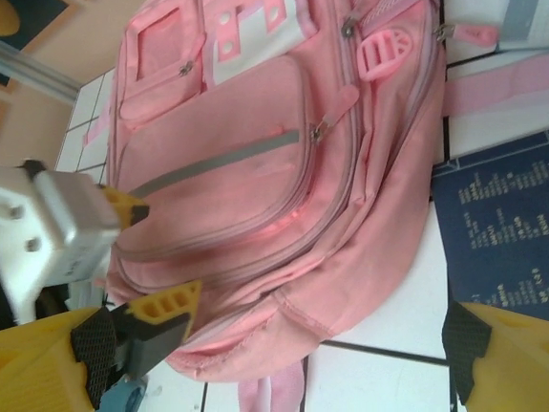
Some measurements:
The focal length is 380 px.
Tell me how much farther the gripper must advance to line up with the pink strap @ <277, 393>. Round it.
11 centimeters
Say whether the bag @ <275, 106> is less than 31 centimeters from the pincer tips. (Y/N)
Y
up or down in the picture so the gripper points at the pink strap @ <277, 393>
down
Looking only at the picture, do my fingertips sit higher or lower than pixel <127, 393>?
higher
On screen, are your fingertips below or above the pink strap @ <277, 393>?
above
